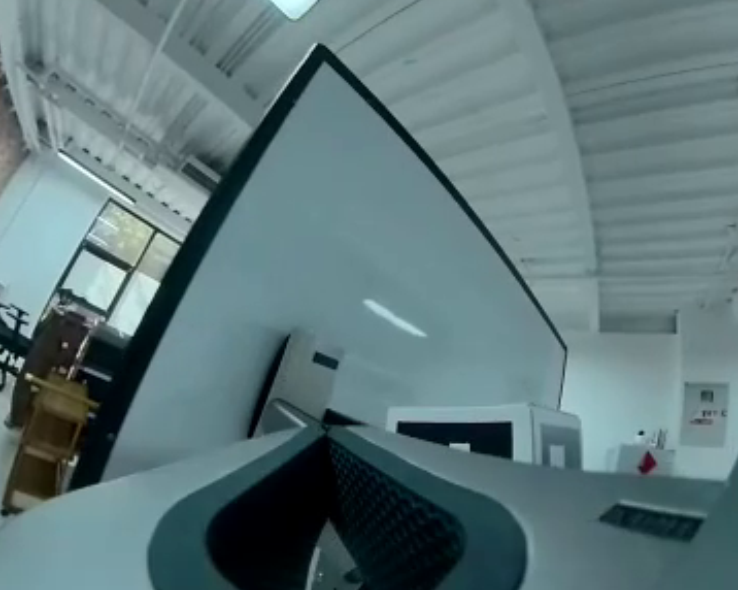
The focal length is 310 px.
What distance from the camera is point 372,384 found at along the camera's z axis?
0.37 meters

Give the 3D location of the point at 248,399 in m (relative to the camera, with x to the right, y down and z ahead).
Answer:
(-0.105, 0.095, 0.262)

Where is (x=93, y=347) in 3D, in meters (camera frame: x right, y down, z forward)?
(-1.822, 0.410, 1.639)

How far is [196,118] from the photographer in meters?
2.16

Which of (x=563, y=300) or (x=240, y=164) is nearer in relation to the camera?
(x=240, y=164)

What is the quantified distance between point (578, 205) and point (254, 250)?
7.117 ft

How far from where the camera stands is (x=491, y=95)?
1456 millimetres

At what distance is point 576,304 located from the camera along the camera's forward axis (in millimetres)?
3360

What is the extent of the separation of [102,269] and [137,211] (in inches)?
40.64

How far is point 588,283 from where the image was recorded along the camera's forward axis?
8.223 feet

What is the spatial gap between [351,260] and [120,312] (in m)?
5.03

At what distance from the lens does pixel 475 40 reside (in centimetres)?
118.8

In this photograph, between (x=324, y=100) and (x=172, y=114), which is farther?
(x=172, y=114)

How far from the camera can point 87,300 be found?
3492 mm

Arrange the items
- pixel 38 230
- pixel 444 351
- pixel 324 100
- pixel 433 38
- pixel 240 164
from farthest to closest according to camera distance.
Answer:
pixel 38 230
pixel 433 38
pixel 444 351
pixel 324 100
pixel 240 164

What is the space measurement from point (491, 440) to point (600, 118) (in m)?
1.98

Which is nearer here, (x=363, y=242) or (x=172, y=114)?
(x=363, y=242)

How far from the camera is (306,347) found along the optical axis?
25.7 centimetres

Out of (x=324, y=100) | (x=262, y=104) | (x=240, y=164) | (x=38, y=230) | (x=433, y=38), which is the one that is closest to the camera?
(x=240, y=164)

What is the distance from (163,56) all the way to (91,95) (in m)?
1.66

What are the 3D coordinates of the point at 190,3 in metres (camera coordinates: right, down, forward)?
(-0.996, -1.692, 1.172)

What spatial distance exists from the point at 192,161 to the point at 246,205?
2.98 meters

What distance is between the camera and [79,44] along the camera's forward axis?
1.42m
